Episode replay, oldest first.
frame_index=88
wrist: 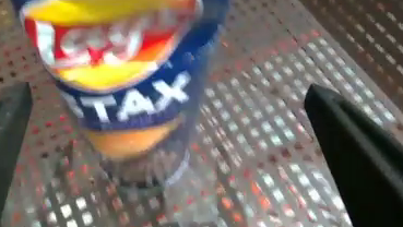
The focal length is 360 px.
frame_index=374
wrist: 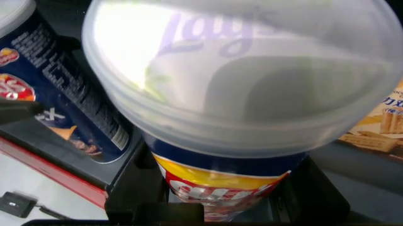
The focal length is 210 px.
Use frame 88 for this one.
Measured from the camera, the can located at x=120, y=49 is 105 mm away.
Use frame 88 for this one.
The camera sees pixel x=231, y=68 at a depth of 295 mm.
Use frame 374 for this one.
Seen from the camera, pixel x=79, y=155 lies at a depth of 312 mm.
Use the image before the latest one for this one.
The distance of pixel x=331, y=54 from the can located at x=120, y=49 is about 241 mm.
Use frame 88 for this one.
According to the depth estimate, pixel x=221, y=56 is 297 mm from the camera.
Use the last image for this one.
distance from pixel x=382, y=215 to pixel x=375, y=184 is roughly 29 mm
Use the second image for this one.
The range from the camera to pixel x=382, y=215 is 199 mm.
